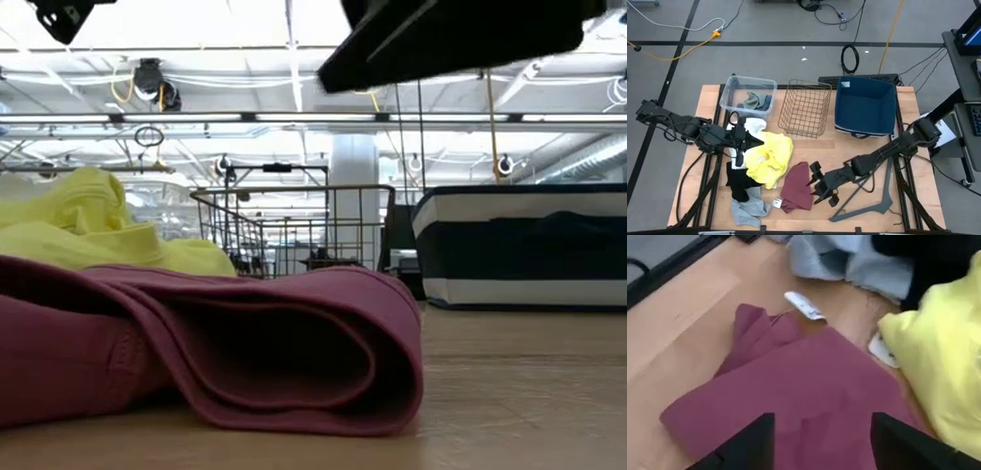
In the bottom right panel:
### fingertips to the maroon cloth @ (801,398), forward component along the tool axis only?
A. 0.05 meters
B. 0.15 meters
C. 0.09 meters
C.

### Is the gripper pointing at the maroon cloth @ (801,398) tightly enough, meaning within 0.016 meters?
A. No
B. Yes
A.

